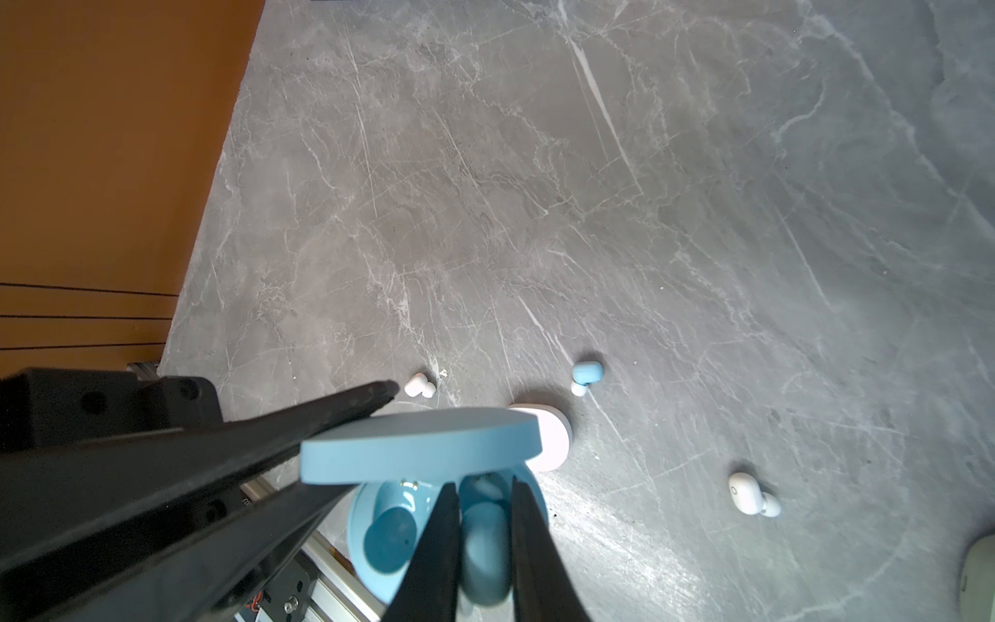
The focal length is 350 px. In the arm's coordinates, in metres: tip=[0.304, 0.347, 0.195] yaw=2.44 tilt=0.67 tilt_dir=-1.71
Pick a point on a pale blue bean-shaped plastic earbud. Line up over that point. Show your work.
Pale blue bean-shaped plastic earbud: pixel (484, 544)
Spot straight below the gripper: (583, 399)
Gap right in the image ≈ 0.007 m (as if seen from straight overhead; perspective puts the point's pixel left of the landing spot)
Gap up in the image ≈ 0.001 m
Image right, in the arm's axes = (cos(yaw), sin(yaw)) = (cos(2.44), sin(2.44)) = (-0.764, 0.645)
Image up, in the arm's axes = (-sin(yaw), cos(yaw)) = (-0.645, -0.764)
Move = gap right × image right + gap up × image up = 0.007 × (-0.764, 0.645) + 0.001 × (-0.645, -0.764) = (-0.006, 0.004) m
Target = tip + move = (0.304, 0.347) + (-0.006, 0.004) = (0.298, 0.351) m
Distance to move = √((-0.006)² + 0.004²) = 0.007 m
Lined up before the move (within 0.02 m)? 0.007 < 0.02, so yes
